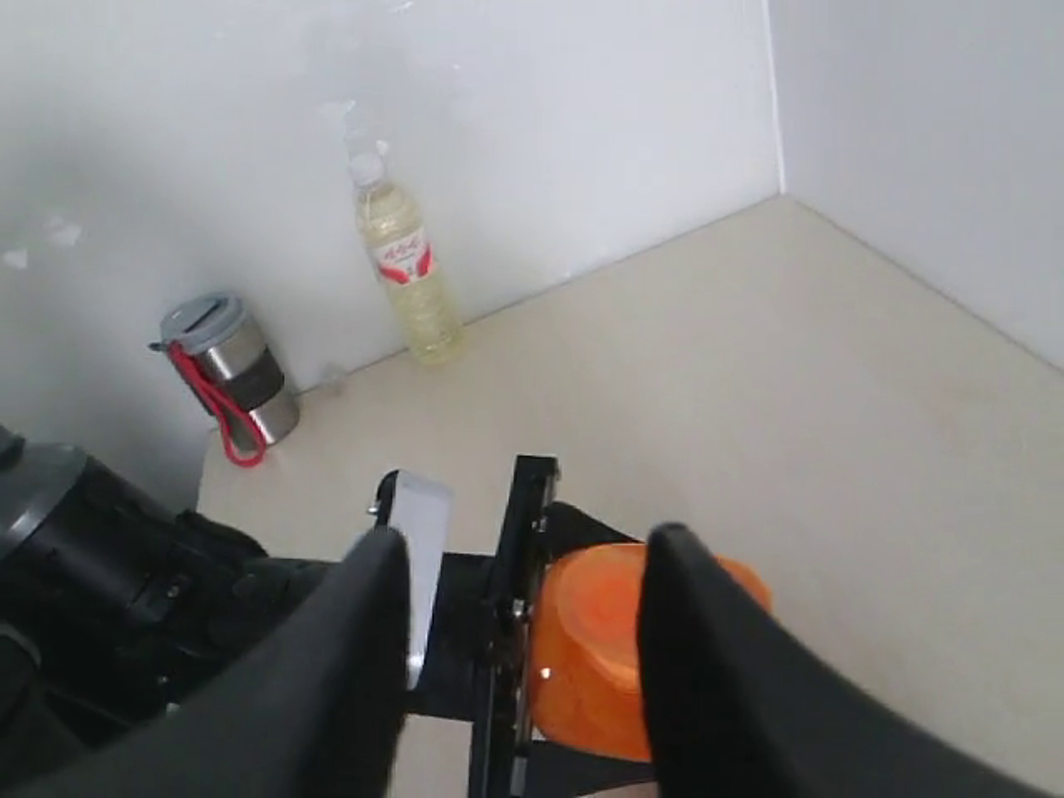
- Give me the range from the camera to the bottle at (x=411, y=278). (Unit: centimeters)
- Around 82.2 cm
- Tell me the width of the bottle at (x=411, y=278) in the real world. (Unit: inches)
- Around 2.3 in
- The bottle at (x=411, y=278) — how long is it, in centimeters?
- Around 23.3 cm
